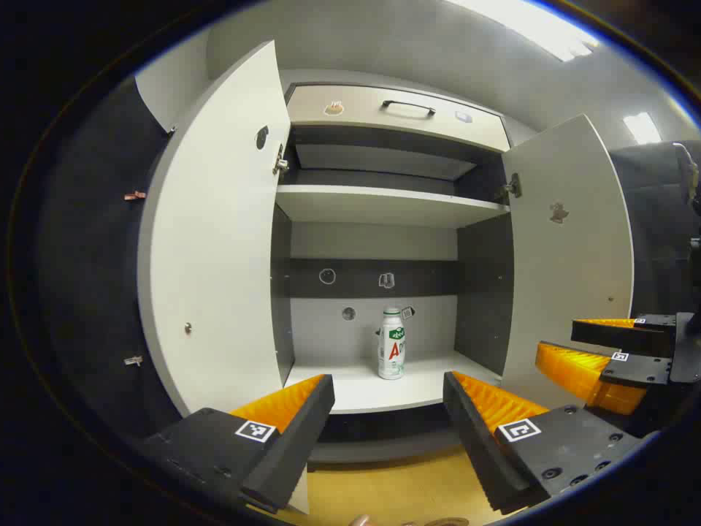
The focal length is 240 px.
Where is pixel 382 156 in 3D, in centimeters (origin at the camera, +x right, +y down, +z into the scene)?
(7.2, -31.2, 54.1)

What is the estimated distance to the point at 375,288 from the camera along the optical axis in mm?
635

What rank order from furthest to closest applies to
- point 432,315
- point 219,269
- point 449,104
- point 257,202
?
point 432,315, point 449,104, point 257,202, point 219,269

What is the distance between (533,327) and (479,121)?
542 millimetres

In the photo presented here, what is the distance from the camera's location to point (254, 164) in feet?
0.841

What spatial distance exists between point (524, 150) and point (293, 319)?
736mm

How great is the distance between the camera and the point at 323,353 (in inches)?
24.40

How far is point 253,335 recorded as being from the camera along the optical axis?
27.8 centimetres

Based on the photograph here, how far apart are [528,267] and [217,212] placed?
0.497m

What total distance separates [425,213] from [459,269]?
25.7 centimetres

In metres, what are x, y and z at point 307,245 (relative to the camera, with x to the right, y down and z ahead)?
(-0.118, -0.053, 0.631)

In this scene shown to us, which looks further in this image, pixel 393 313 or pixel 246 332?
pixel 393 313

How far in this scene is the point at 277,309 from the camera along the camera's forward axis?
46.7 centimetres

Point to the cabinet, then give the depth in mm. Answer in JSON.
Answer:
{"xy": [389, 208], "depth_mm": 481}

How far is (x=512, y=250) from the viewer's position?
1.345 feet

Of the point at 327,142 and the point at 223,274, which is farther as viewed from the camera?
the point at 327,142

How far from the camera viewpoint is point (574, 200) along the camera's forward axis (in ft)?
0.758

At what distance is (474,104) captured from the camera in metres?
0.414
